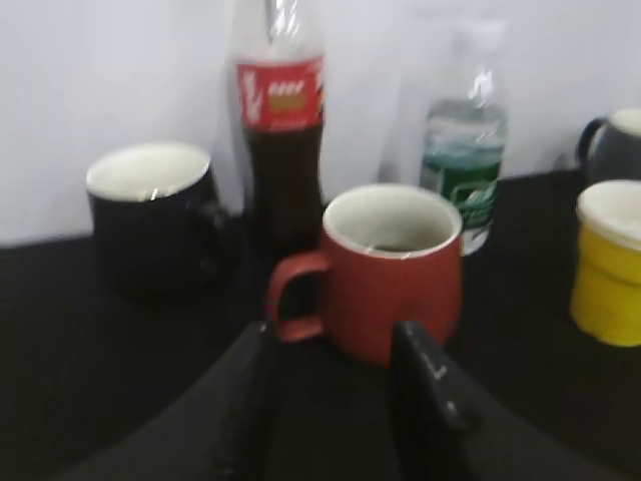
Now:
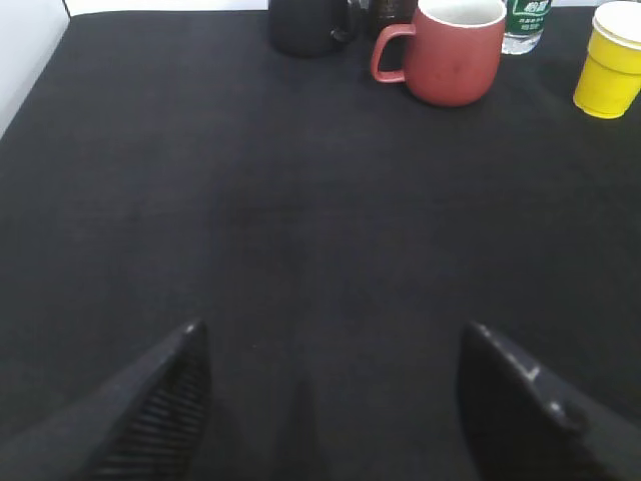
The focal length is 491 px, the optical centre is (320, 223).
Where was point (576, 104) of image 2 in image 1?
[582, 327]
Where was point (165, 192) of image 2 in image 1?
out of view
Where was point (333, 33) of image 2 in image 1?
[203, 264]
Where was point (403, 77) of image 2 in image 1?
[320, 327]
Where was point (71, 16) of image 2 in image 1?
out of view
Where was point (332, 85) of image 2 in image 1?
[208, 353]
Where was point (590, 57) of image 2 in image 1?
[588, 263]
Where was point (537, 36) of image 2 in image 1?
[489, 226]
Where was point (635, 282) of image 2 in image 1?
out of view
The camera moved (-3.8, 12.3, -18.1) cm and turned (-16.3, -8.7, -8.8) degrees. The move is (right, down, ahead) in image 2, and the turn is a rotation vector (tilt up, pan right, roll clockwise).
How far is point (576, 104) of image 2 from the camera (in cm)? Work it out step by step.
Same point in image 1: (582, 327)
Lens distortion: small
With the camera's turn undone = (582, 327) rotated by (16.3, 8.7, 8.8) degrees = (666, 236)
Disparity in y = 236 − 104 = 132 px
Pixels from centre = 236 − 223 = 13 px
Depth = (focal length × move down − pixels from centre × move ahead) ÷ disparity = (491 × 12.3 − 13 × (-18.1)) ÷ 132 = (6039.3 − (-235.3)) ÷ 132 = 6274.6 ÷ 132 = 47.5 cm
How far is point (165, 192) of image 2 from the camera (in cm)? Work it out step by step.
Same point in image 1: out of view, so can't triangulate
Depth by eye ≈ 39.8 cm
